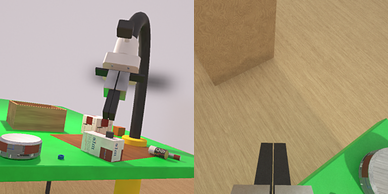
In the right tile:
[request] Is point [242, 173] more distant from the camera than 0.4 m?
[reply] yes
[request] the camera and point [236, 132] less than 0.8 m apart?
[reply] no
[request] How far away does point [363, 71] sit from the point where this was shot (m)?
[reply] 1.57
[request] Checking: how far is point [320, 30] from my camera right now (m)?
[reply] 1.74
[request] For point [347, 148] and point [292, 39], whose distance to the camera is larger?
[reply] point [292, 39]
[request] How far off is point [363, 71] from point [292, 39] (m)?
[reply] 0.75
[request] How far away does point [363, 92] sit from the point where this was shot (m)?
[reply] 1.46
